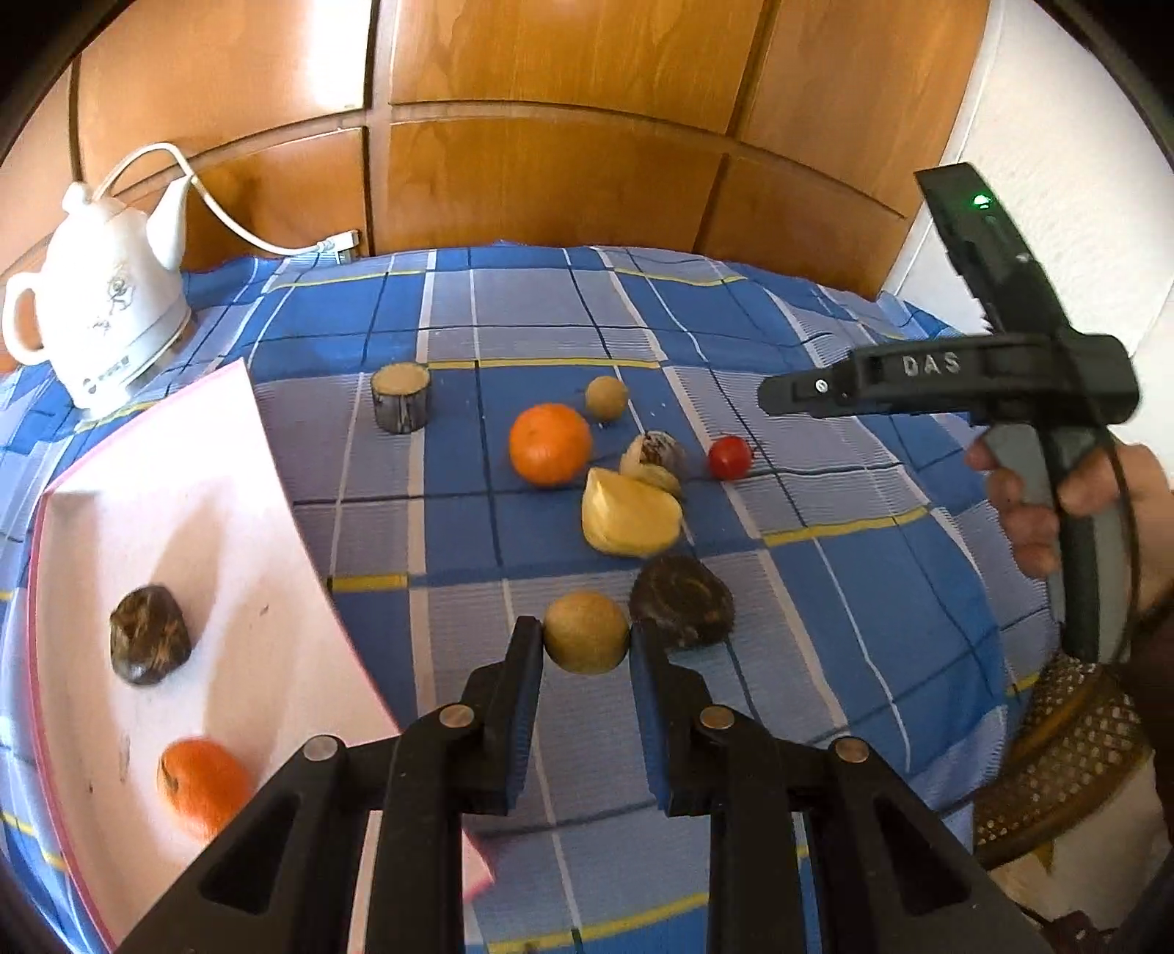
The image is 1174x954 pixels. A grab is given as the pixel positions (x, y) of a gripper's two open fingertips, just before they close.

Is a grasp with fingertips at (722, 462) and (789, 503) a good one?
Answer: No

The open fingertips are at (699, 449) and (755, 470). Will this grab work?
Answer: Yes

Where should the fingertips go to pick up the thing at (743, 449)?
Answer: [[693, 443], [760, 484]]

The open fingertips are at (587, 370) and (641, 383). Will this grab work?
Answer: No

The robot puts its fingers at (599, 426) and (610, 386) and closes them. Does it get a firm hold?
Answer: Yes

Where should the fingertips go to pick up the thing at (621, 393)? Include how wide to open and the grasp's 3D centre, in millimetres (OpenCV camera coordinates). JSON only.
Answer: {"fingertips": [[549, 391], [660, 418]], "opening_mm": 69, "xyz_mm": [13, -64, 264]}

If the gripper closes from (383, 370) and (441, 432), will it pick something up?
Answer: Yes

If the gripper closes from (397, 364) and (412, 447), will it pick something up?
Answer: Yes

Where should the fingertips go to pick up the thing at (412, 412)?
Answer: [[357, 409], [450, 393]]

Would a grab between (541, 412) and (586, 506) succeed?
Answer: No

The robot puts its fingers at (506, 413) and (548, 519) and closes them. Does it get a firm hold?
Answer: Yes

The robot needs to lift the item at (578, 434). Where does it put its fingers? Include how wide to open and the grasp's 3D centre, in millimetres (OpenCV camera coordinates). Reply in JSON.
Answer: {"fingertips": [[483, 453], [598, 437]], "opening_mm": 63, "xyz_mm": [-21, -35, 231]}

